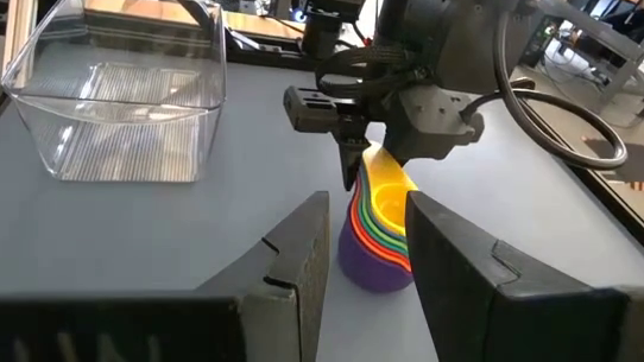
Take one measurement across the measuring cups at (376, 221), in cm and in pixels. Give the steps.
Actual size ≈ 12.3 cm
Endpoints: (373, 291), (381, 146)
Size in the image = √((381 − 373)² + (291 − 146)²) = 145 px
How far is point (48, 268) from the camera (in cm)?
27.6
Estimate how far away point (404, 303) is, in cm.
33.1
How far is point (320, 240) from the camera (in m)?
0.079
